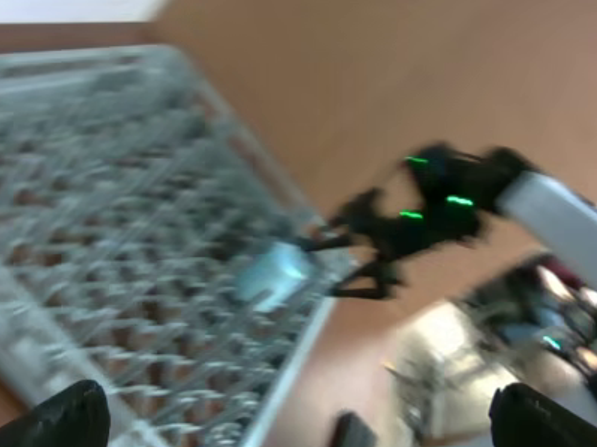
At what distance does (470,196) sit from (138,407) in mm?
418

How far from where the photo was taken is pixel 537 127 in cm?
81.4

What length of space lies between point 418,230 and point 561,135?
0.411 metres

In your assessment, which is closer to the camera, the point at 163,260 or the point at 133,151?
the point at 163,260

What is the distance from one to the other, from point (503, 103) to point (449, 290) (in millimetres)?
387

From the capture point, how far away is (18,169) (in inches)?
20.68

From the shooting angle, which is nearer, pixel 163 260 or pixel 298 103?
pixel 163 260

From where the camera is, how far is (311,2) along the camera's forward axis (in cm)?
86.5

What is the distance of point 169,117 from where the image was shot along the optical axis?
760mm

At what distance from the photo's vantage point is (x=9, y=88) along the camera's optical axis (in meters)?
0.529

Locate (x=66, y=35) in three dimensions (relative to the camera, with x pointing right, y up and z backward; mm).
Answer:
(-358, 291, -759)

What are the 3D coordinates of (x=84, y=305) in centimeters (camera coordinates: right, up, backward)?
(-21.9, -8.5, -49.7)

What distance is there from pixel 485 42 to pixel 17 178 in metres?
0.711

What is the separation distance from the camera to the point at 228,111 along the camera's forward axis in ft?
2.560

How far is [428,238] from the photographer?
0.571 m

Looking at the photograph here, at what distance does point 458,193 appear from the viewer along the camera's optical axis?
21.79 inches

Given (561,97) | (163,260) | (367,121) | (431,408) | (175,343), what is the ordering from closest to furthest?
(175,343) < (163,260) < (561,97) < (367,121) < (431,408)

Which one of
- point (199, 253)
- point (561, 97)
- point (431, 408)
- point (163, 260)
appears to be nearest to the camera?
point (163, 260)

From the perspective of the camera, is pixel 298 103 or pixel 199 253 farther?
pixel 298 103

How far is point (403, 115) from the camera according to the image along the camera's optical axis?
2.896ft

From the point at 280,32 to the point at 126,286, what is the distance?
1.881 ft

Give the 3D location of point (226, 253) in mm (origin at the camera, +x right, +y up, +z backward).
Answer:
(-104, -44, -707)

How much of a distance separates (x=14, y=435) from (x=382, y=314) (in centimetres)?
97.0
